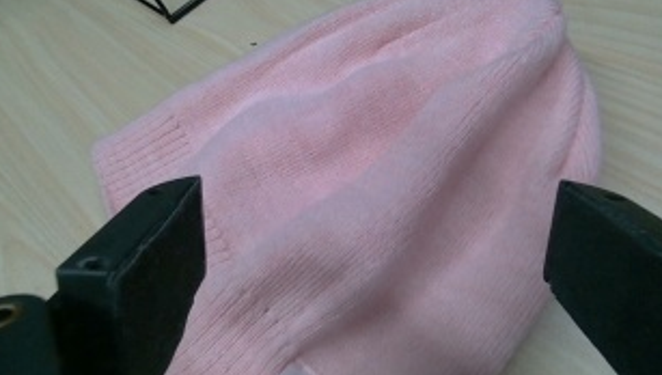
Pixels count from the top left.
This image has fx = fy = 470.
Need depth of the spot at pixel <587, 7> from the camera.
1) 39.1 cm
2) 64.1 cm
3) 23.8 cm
3
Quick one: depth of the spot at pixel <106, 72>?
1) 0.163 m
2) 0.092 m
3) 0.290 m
3
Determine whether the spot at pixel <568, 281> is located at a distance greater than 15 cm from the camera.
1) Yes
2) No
2
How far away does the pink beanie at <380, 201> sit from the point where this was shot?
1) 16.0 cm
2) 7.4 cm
1
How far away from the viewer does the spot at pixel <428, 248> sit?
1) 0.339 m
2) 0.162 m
2
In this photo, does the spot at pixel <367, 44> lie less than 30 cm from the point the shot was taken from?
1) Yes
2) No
1
